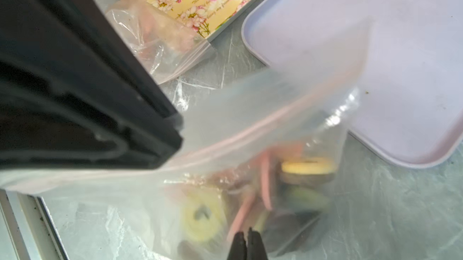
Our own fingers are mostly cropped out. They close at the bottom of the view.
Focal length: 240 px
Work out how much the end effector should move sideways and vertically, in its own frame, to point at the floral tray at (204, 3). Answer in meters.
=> It's 0.059 meters to the left and 0.065 meters up in the gripper's frame.
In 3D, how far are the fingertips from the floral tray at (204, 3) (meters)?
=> About 0.282 meters straight-line.
